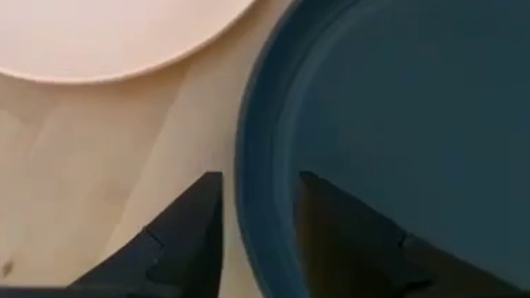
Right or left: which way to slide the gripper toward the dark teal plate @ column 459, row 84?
It's right for the dark teal plate @ column 459, row 84.
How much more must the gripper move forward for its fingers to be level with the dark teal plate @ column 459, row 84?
8.5 centimetres more.
